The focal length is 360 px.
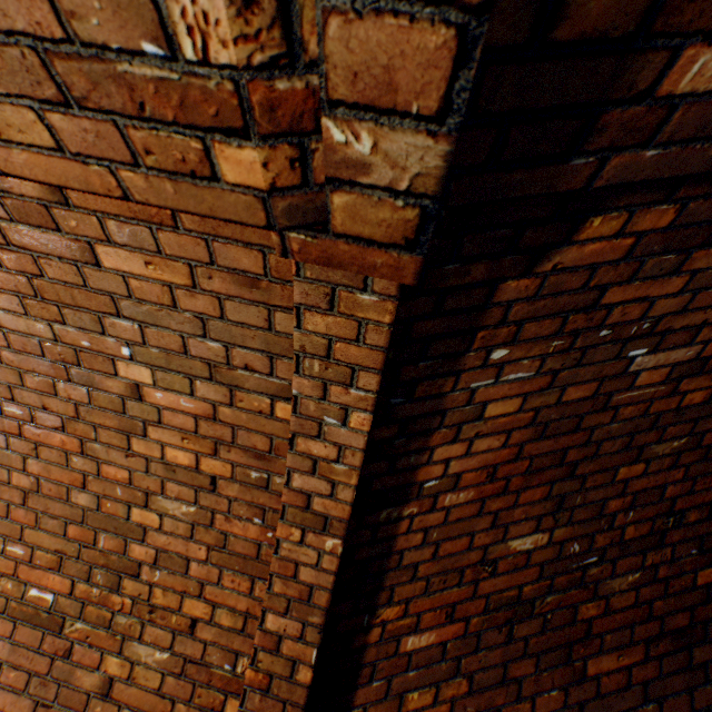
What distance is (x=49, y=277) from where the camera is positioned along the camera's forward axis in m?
1.16

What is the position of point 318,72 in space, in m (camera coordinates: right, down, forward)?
(-0.05, -0.40, 0.50)

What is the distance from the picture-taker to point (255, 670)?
1.48m

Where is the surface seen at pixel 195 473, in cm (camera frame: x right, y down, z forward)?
(-68, 50, 150)

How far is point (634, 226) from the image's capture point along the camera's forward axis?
3.45 ft

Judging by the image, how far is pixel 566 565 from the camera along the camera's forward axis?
180 cm

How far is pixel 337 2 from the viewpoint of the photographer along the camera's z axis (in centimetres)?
43

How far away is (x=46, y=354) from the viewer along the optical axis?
1383 mm

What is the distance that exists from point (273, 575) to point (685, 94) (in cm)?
185

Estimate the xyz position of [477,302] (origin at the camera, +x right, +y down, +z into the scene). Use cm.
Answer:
(39, -17, 113)

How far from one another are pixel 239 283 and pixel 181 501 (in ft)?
3.64

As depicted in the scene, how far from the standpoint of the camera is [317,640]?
1.46m

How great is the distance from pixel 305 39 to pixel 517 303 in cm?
96

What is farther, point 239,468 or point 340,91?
point 239,468

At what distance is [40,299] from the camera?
1231mm

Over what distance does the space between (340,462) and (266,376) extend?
0.40m

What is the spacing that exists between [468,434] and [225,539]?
1.16 metres

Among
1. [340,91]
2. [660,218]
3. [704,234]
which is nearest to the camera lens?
[340,91]

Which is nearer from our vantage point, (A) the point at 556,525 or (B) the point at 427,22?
(B) the point at 427,22

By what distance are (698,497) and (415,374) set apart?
1.83 metres

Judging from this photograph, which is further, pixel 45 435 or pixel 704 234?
pixel 45 435

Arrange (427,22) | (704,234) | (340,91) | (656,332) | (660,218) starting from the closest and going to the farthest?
(427,22) < (340,91) < (660,218) < (704,234) < (656,332)

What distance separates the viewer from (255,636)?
1612 mm
